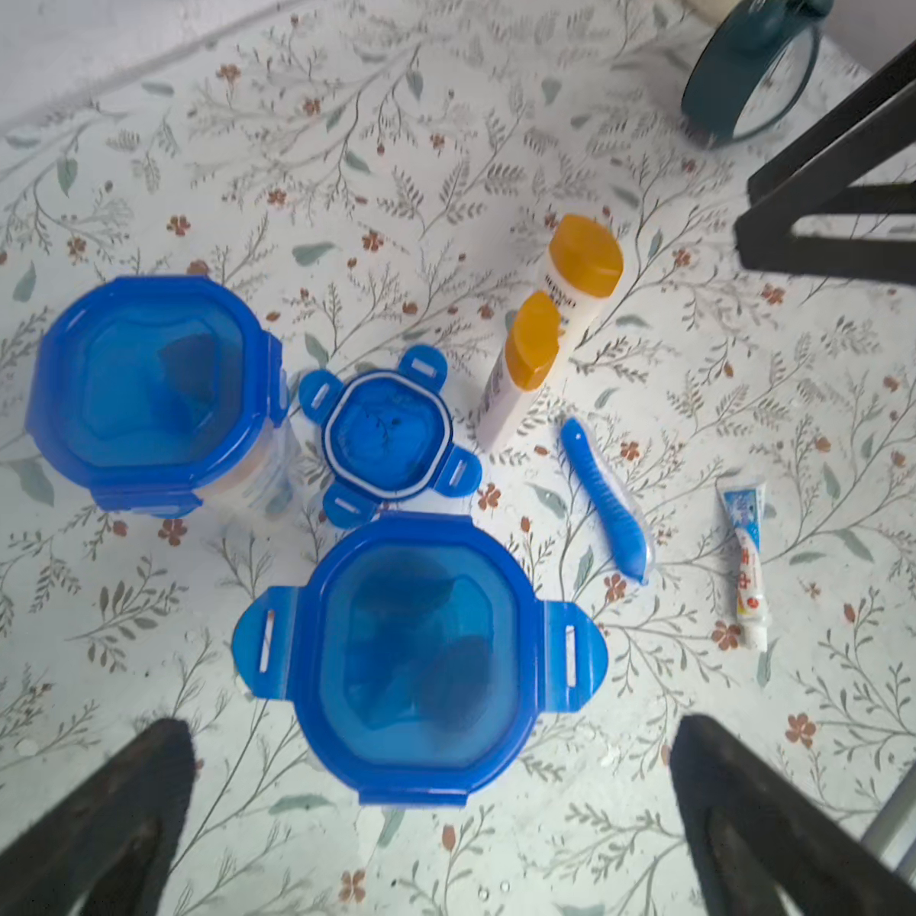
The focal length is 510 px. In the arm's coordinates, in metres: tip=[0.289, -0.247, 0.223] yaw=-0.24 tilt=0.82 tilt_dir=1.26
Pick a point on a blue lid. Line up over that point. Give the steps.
Blue lid: at (419, 666)
Where the gripper would land: (432, 706)
Gap right in the image: about -0.005 m
Gap up in the image: about 0.011 m
Image right, in the arm's axes = (cos(yaw), sin(yaw)) = (cos(-0.24), sin(-0.24)) = (0.971, -0.238)
Image up, in the arm's axes = (-sin(yaw), cos(yaw)) = (0.238, 0.971)
Move = gap right * image right + gap up * image up = -0.005 * (0.971, -0.238) + 0.011 * (0.238, 0.971) = (-0.002, 0.012) m
Target = tip + move = (0.289, -0.247) + (-0.002, 0.012) = (0.287, -0.235) m
Length of the move = sqrt((-0.002)^2 + 0.012^2) = 0.012 m
Lined up to begin with (within 0.02 m)? 0.012 < 0.02, so yes
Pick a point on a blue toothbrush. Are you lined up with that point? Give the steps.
Blue toothbrush: at (633, 548)
Where the gripper would land: (432, 706)
Gap right in the image: about 0.129 m
Gap up in the image: about 0.071 m
Image right, in the arm's axes = (cos(yaw), sin(yaw)) = (cos(-0.24), sin(-0.24)) = (0.971, -0.238)
Image up, in the arm's axes = (-sin(yaw), cos(yaw)) = (0.238, 0.971)
Move = gap right * image right + gap up * image up = 0.129 * (0.971, -0.238) + 0.071 * (0.238, 0.971) = (0.142, 0.038) m
Target = tip + move = (0.289, -0.247) + (0.142, 0.038) = (0.431, -0.209) m
Length of the move = sqrt(0.142^2 + 0.038^2) = 0.147 m
Lined up (within 0.02 m)? 0.147 >= 0.02, so no
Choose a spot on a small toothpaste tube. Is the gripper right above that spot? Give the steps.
Small toothpaste tube: at (740, 491)
Where the gripper would land: (432, 706)
Gap right in the image: about 0.205 m
Gap up in the image: about 0.107 m
Image right, in the arm's axes = (cos(yaw), sin(yaw)) = (cos(-0.24), sin(-0.24)) = (0.971, -0.238)
Image up, in the arm's axes = (-sin(yaw), cos(yaw)) = (0.238, 0.971)
Move = gap right * image right + gap up * image up = 0.205 * (0.971, -0.238) + 0.107 * (0.238, 0.971) = (0.225, 0.055) m
Target = tip + move = (0.289, -0.247) + (0.225, 0.055) = (0.514, -0.192) m
Length of the move = sqrt(0.225^2 + 0.055^2) = 0.232 m
Lined up (within 0.02 m)? 0.232 >= 0.02, so no
